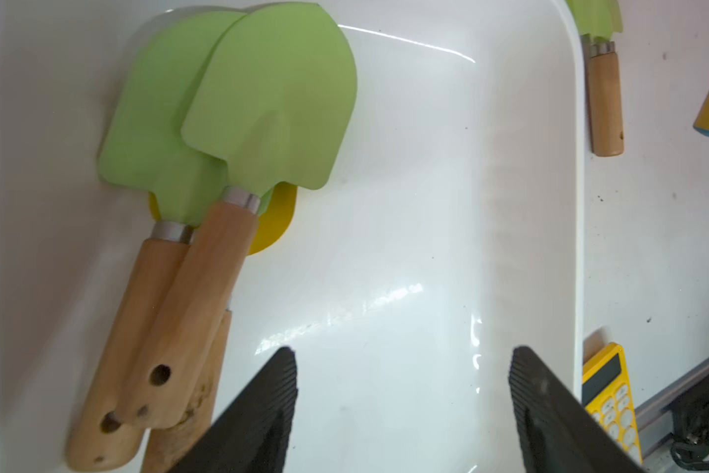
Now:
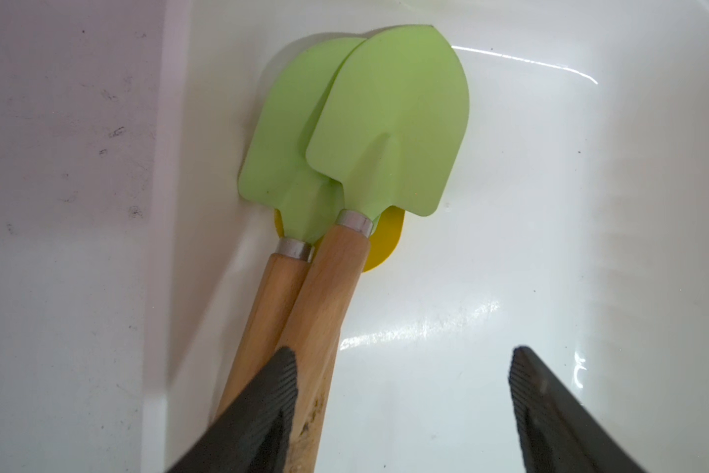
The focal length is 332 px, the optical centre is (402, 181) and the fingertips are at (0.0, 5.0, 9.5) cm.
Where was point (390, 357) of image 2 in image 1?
[290, 335]
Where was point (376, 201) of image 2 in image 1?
[264, 177]
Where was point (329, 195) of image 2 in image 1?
[212, 174]
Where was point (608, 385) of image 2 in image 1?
[501, 336]
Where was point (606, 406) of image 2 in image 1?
[499, 353]
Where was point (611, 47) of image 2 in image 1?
[485, 32]
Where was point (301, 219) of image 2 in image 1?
[181, 201]
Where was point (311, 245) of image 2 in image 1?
[194, 227]
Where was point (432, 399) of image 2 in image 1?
[337, 371]
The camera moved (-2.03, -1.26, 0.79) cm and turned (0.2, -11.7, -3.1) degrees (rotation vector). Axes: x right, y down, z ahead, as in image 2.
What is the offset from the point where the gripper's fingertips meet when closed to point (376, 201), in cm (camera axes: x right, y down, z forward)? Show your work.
Same point in image 1: (264, 177)
Lens distortion: small
Corrected for the turn = (264, 177) rotated by (-0.2, 11.7, 3.1) degrees = (339, 173)
Parallax in x = 339 - 376 = -37 px
Pixels from centre = 339 - 402 = -63 px
Depth = (focal length * move right - pixels from centre * move ahead) / parallax = (332 * (-2.03) - (-63) * 0.79) / (-37) = (-673.96 - (-49.77)) / (-37) = -624.19 / (-37) = 16.9 cm
Right of the camera = (x - centre x) * depth / focal length = (376 - 402) * 16.9 / 332 = -1.3 cm
Down from the camera = (y - centre y) * depth / focal length = (201 - 181) * 16.9 / 332 = 1.0 cm
Offset = (right, down, depth) - fingertips = (-1.3, 1.0, 16.9) - (0.0, 5.0, 9.5) = (-1.3, -4.0, 7.4) cm
Between the fingers? no
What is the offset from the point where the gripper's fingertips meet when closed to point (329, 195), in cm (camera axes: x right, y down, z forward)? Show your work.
Same point in image 1: (212, 174)
Lens distortion: small
Corrected for the turn = (212, 174) rotated by (-0.2, 11.7, 3.1) degrees = (294, 168)
Parallax in x = 294 - 329 = -35 px
Pixels from centre = 294 - 402 = -108 px
Depth = (focal length * move right - pixels from centre * move ahead) / parallax = (332 * (-2.03) - (-108) * 0.79) / (-35) = (-673.96 - (-85.32)) / (-35) = -588.64 / (-35) = 16.8 cm
Right of the camera = (x - centre x) * depth / focal length = (329 - 402) * 16.8 / 332 = -3.7 cm
Down from the camera = (y - centre y) * depth / focal length = (195 - 181) * 16.8 / 332 = 0.7 cm
Offset = (right, down, depth) - fingertips = (-3.7, 0.7, 16.8) - (0.0, 5.0, 9.5) = (-3.7, -4.3, 7.3) cm
Between the fingers? no
